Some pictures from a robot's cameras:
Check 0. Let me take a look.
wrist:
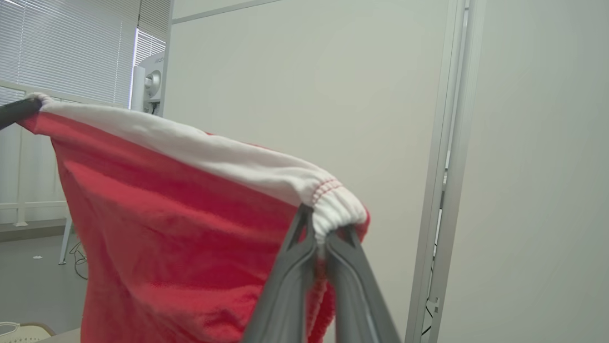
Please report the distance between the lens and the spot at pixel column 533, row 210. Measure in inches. 19.8 inches
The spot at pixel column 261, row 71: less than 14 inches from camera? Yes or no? no
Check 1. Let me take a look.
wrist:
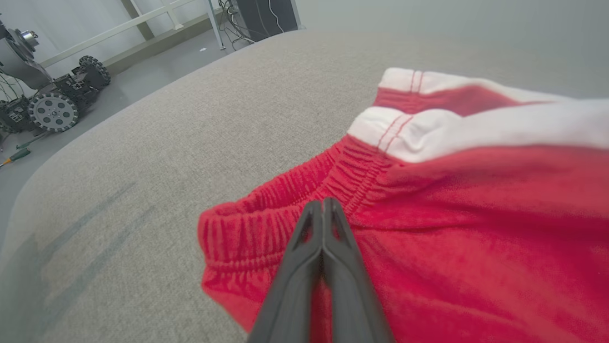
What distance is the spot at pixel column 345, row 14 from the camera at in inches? 28.5 inches
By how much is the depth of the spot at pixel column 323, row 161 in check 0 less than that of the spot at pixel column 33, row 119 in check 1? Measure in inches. 29.9 inches
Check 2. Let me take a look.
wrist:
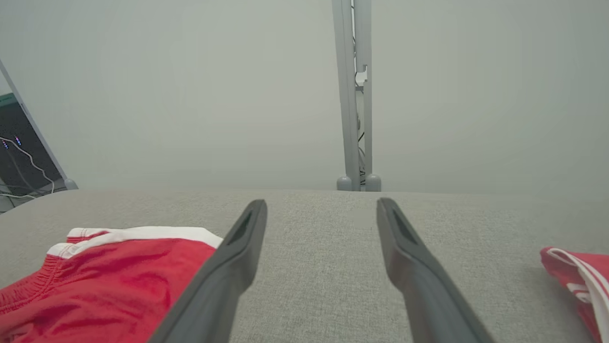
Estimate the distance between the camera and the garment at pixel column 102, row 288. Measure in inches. 8.0 inches
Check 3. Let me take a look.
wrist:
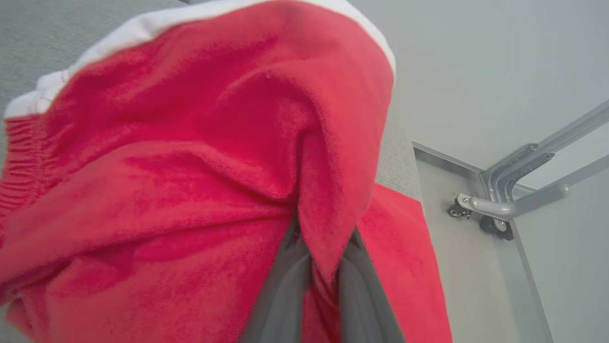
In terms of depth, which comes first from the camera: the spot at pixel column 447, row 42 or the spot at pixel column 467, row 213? the spot at pixel column 447, row 42
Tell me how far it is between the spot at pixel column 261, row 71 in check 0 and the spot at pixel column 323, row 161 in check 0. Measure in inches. 12.6 inches
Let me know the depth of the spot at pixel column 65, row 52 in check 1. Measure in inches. 74.1 inches
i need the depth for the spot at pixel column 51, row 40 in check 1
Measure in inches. 71.9 inches
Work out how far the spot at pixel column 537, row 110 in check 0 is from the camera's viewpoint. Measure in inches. 19.1 inches
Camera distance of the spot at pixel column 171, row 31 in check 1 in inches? 84.5 inches
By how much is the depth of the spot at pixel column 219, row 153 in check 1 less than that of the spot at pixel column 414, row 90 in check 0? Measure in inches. 14.4 inches
